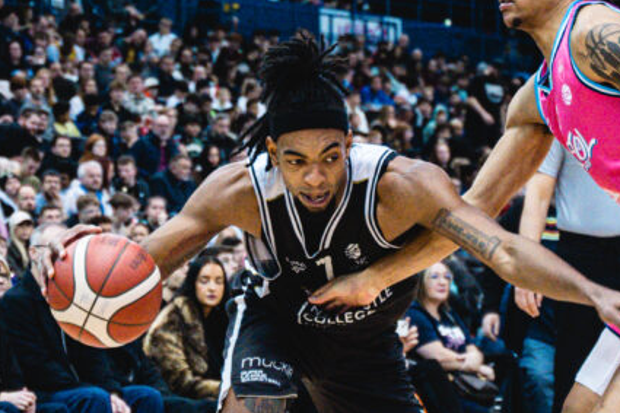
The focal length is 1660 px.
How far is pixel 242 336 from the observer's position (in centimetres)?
470

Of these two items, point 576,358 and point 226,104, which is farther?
point 226,104

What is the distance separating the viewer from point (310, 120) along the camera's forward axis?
4.32 m

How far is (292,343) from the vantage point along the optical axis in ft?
15.4

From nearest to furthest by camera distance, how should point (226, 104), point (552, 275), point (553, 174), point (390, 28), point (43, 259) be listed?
point (552, 275)
point (43, 259)
point (553, 174)
point (226, 104)
point (390, 28)

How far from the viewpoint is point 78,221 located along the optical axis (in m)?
12.4

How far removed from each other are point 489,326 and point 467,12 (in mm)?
18720

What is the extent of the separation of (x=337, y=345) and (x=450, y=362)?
5.10 metres

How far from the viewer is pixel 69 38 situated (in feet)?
63.1

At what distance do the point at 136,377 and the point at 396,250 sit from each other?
16.1ft

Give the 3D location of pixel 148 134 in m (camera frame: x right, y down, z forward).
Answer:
(-1.57, -0.69, 16.43)

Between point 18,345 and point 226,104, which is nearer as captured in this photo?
point 18,345

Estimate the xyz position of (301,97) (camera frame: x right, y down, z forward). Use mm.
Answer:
(-21, -283, 4361)

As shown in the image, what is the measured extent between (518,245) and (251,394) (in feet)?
2.97

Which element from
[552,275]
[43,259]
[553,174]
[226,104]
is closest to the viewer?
[552,275]

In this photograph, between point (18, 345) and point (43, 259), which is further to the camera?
point (18, 345)

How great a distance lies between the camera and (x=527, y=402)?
1023cm

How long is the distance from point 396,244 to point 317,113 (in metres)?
0.45

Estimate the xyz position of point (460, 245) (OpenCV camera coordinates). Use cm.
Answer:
(40, 10, 438)

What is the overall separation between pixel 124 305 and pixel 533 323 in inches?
210

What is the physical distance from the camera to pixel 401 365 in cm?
488

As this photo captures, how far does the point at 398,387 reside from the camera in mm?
4821

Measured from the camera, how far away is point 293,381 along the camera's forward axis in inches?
182
